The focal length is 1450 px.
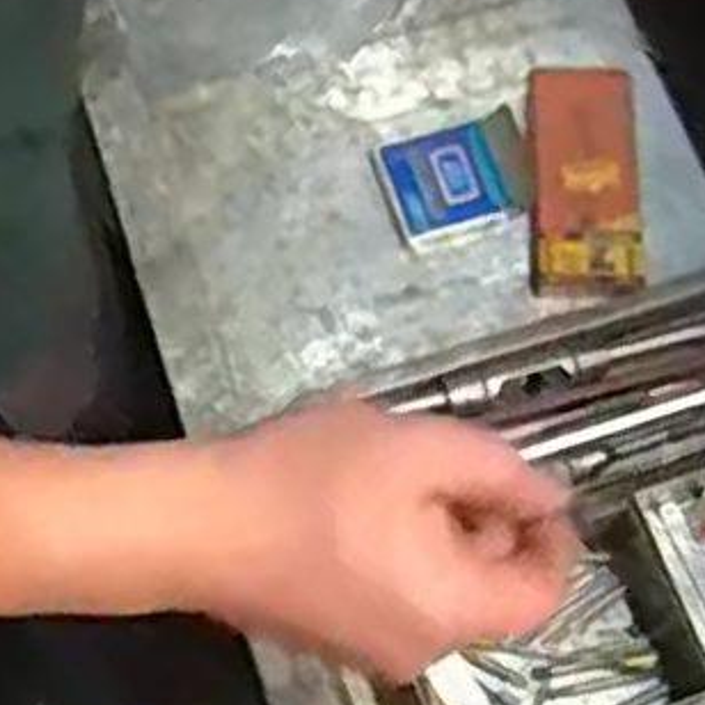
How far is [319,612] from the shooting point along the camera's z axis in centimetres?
39.7

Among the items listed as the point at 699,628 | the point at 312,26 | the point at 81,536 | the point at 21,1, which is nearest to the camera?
the point at 81,536

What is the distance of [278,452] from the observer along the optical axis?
407mm

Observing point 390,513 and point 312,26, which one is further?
point 312,26

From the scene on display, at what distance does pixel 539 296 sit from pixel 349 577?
19.06 inches

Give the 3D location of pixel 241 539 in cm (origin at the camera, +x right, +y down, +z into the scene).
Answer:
(-3.0, 5.1, 39.1)

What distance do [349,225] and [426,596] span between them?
0.502 metres

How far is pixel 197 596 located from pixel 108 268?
35.0 cm

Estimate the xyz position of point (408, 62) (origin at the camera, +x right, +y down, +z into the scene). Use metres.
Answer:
(0.035, -0.181, 0.935)

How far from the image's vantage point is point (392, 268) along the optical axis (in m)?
0.869

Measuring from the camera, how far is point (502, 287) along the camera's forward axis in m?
0.861

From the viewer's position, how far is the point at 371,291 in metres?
0.862

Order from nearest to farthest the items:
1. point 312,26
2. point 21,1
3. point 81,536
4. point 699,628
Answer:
point 81,536 → point 21,1 → point 699,628 → point 312,26

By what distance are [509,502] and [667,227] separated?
48.1 centimetres

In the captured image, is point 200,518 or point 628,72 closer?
point 200,518

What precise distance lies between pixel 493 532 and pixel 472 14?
0.568 meters

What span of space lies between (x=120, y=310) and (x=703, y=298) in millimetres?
345

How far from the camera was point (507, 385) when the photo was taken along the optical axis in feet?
2.693

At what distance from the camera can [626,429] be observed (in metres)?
0.820

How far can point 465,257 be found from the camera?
2.857 ft

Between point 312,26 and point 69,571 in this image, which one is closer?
point 69,571

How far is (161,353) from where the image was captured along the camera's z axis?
680mm

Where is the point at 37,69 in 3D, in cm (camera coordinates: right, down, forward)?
(-12.3, -10.9, 58.0)
